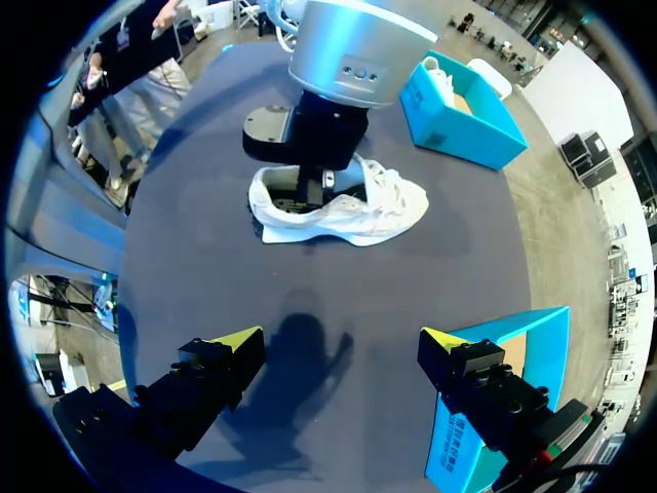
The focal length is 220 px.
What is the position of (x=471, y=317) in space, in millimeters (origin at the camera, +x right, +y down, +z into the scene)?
(259, 131, 365)

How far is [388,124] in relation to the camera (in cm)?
44.8

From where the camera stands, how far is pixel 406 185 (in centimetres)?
32.0

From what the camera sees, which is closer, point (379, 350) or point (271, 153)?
point (271, 153)

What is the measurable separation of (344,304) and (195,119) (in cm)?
55.8

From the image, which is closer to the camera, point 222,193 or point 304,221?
point 304,221

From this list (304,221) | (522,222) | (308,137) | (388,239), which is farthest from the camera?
(522,222)

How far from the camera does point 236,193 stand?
0.346 meters

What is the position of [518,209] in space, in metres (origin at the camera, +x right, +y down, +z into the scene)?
(0.524, -0.130, 0.477)

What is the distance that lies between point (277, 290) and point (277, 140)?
0.732 feet

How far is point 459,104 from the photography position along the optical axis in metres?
0.546

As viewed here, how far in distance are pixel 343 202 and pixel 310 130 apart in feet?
0.350

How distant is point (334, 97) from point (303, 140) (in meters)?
0.058

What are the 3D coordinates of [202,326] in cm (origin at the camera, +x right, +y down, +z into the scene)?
(-22.7, 11.9, 28.3)

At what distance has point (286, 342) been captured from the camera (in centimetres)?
30.4

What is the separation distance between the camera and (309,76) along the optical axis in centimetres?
11.1

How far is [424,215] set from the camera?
0.399 metres

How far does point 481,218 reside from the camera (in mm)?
430

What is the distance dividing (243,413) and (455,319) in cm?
41.6

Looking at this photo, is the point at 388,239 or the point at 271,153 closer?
the point at 271,153

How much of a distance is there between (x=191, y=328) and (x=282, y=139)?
319mm

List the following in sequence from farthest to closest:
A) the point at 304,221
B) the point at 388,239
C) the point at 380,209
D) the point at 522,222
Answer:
the point at 522,222
the point at 388,239
the point at 380,209
the point at 304,221

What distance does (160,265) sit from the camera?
289mm
